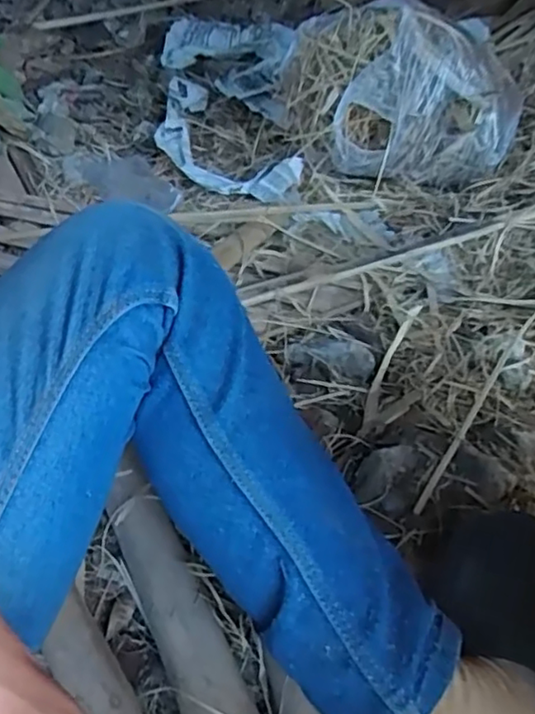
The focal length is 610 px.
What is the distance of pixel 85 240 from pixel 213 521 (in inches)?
7.98

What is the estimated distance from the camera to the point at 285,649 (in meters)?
0.384

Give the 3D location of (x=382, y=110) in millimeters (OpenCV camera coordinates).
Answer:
(151, -339, 884)

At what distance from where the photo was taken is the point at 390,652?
0.379 meters

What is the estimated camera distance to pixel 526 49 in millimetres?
1251

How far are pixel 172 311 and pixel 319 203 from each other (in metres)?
0.567

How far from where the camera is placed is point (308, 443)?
42.8 cm

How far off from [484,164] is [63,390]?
0.765 m

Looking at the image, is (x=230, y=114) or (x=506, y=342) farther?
(x=230, y=114)

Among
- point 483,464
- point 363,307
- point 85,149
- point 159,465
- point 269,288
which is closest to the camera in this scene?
point 159,465

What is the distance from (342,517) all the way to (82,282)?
22.8cm

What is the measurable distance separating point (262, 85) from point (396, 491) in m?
0.862

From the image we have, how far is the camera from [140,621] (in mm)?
507

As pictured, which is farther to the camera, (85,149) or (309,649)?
(85,149)

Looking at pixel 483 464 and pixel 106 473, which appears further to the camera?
pixel 483 464

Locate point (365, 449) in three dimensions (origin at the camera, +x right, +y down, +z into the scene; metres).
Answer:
(0.097, 0.098, 0.661)

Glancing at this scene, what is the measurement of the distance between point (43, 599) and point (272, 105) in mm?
989

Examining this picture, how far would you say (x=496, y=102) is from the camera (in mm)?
877

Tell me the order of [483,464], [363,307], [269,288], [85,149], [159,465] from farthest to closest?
1. [85,149]
2. [363,307]
3. [269,288]
4. [483,464]
5. [159,465]

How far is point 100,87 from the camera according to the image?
1.244 metres

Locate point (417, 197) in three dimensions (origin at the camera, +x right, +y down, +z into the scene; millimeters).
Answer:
(206, -227, 922)

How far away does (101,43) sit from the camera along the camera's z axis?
1.413m

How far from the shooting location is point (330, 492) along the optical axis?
0.416m
